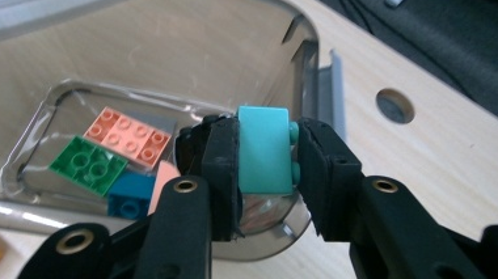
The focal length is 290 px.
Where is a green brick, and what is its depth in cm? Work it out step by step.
Pixel: (89, 165)
Opposite edges: (63, 152), (116, 179)
Size in the image = sqrt((116 - 63)^2 + (179 - 152)^2) = 59 px
Physical size: about 4.8 cm
Distance = focal length * physical size / size in the image = 290 * 4.8 / 59 = 23.6 cm
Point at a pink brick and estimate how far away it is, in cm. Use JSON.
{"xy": [130, 136], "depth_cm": 23.8}
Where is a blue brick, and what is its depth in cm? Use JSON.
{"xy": [130, 195], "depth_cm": 20.7}
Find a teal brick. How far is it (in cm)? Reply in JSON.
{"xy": [262, 148], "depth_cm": 10.1}
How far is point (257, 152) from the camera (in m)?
0.100
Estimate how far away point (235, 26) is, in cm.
21.6
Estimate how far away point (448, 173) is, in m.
0.306
